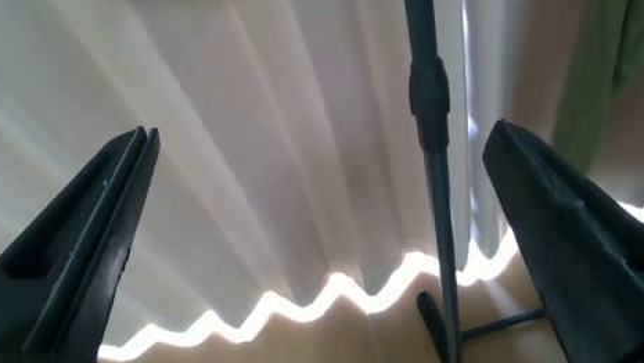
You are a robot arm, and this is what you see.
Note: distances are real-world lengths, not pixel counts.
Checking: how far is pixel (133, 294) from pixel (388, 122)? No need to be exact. around 684 millimetres
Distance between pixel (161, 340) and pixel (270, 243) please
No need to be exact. around 540 millimetres
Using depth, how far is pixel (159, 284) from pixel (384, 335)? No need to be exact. around 545 millimetres
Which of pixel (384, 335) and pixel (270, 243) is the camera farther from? pixel (384, 335)
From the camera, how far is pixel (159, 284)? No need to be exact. around 993 millimetres
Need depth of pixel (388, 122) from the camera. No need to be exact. around 784 millimetres
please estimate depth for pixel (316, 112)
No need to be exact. around 700 millimetres
